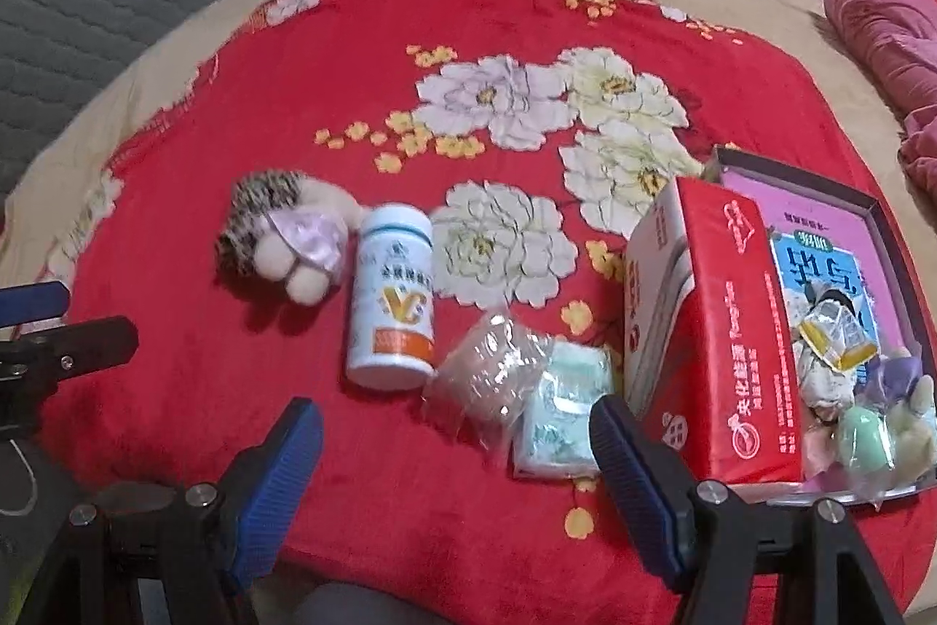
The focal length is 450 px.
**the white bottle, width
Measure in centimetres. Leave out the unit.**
4.8

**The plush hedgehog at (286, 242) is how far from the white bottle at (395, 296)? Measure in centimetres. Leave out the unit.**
7.2

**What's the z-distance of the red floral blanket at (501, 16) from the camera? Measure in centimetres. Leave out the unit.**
51.1

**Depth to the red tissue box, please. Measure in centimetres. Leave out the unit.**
18.4

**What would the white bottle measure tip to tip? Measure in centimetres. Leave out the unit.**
11.7

